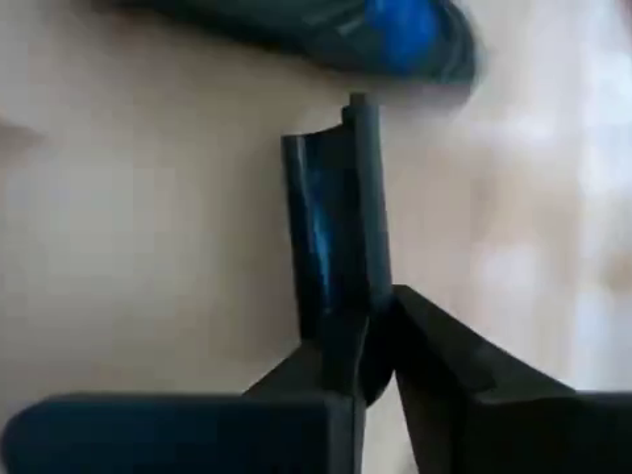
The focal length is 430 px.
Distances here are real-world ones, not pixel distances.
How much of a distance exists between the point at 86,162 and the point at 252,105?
0.146ft

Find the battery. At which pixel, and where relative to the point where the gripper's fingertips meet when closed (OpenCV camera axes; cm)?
[337, 217], offset (-1.1, -2.3, -0.6)

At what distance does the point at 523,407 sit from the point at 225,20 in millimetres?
107

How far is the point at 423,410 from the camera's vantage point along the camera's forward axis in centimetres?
7.6

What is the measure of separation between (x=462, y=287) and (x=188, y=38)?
0.136 m

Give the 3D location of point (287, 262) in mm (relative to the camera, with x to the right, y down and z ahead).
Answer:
(-8, 7, 122)

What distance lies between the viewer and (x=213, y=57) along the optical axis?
110 millimetres

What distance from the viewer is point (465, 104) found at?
0.184 meters

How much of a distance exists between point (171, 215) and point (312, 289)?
0.038 m

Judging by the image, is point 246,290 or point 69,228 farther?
point 246,290

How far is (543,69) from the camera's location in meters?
0.239

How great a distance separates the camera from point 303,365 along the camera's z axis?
6.6 cm

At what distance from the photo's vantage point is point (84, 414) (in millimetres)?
35

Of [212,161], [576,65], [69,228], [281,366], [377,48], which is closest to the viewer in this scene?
[281,366]

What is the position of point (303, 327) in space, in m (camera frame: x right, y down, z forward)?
(-0.003, 0.023, 0.112)

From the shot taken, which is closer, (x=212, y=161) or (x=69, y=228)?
(x=69, y=228)

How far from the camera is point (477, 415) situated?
0.176ft

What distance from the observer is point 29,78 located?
0.280 feet
